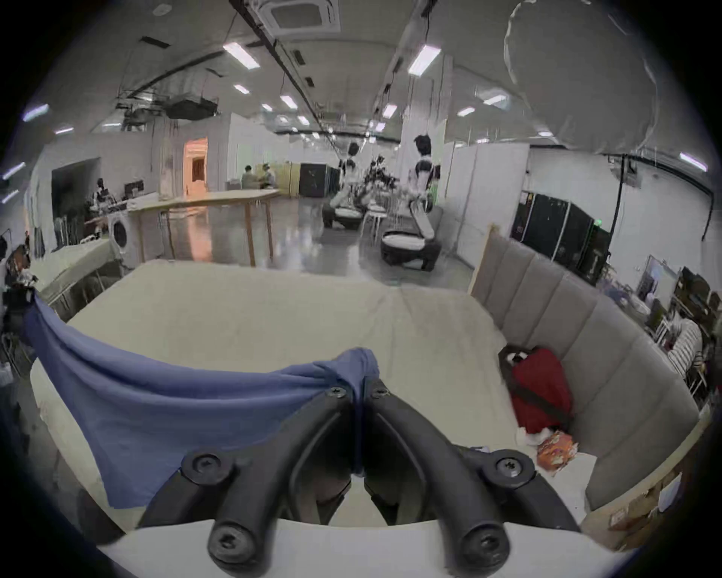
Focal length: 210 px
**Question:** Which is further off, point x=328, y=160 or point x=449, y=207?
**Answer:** point x=328, y=160

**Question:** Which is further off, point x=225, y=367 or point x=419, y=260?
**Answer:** point x=419, y=260

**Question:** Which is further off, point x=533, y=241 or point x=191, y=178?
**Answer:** point x=191, y=178

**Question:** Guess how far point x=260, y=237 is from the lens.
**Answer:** 3.0 m

